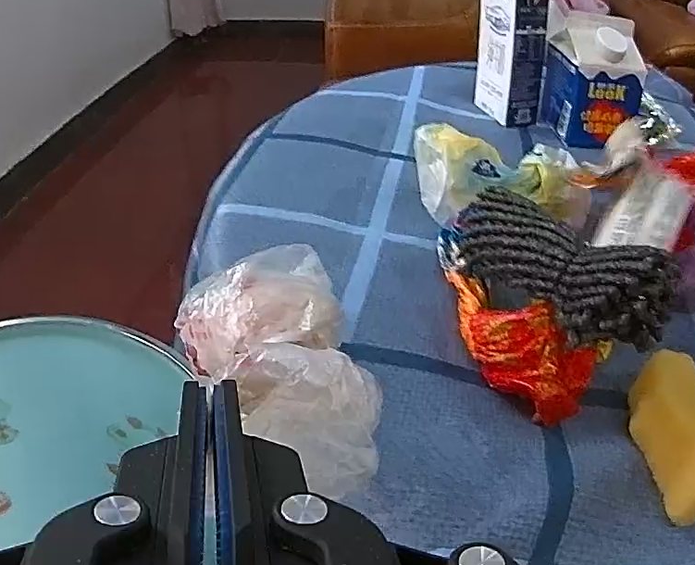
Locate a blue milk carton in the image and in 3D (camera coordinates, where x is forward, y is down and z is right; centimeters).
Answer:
(590,85), at (43.2, -15.8, 21.4)

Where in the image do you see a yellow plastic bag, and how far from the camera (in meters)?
(461, 169), 0.318 meters

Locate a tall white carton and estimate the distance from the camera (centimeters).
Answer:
(512, 48), 44.3 centimeters

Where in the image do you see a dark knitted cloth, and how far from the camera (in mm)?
(567, 261), 223 mm

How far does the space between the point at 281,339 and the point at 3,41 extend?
1612mm

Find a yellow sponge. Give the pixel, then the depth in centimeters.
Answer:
(678, 446), 19.7 centimeters

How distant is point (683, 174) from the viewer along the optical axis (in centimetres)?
34.8

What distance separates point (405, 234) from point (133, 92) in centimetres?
207.7

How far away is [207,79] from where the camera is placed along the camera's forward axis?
229.0 centimetres

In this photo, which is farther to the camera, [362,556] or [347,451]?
[347,451]

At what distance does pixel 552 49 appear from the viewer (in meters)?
0.45

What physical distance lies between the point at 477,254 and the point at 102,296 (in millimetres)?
1129

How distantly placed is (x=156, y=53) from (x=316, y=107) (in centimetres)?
211.7

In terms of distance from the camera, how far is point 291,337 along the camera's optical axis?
0.534 ft

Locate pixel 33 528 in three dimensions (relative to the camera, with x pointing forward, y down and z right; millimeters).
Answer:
(339, 183, -215)

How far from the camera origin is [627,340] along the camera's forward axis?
20.1 centimetres

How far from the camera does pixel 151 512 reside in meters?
0.08

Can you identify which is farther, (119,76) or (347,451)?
(119,76)

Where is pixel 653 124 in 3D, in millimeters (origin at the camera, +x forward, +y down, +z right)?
(481, -142, 305)

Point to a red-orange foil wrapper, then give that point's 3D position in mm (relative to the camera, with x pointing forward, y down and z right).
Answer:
(530,354), at (243, 31, 82)

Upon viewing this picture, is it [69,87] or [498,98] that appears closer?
[498,98]

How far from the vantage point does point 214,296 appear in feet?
0.58

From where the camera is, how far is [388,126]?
461mm
